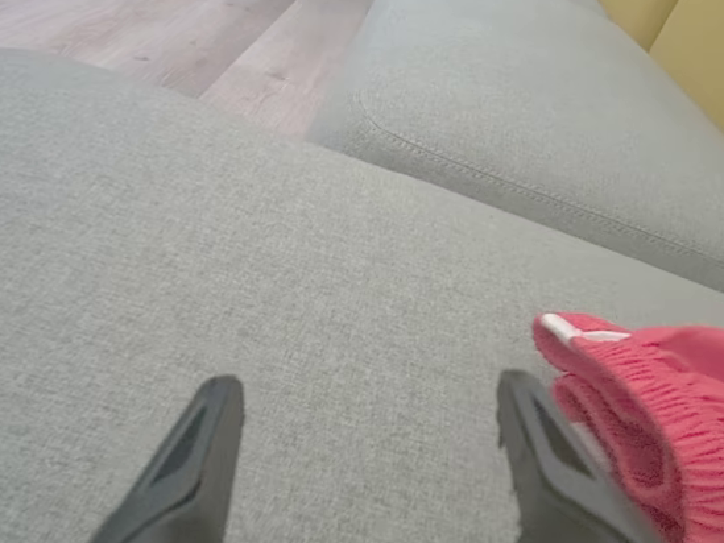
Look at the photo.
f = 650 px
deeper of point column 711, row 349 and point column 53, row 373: Point column 711, row 349
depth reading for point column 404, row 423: 9 in
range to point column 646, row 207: 24 in
